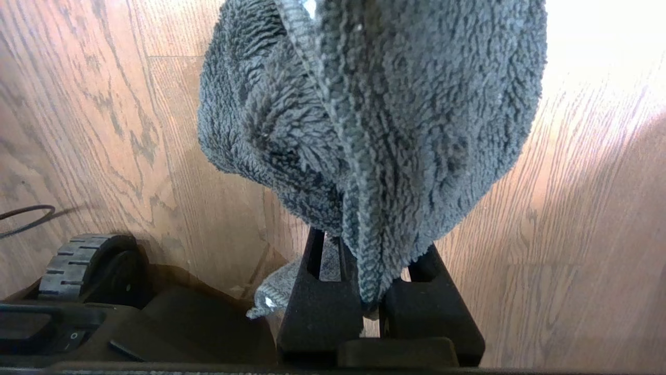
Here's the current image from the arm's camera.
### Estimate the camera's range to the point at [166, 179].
Close to 471 mm.

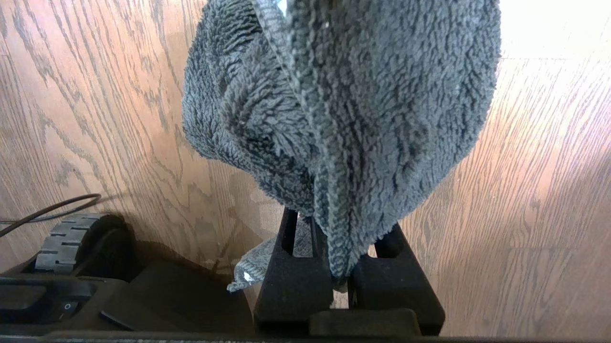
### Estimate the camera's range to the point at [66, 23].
Close to 389 mm.

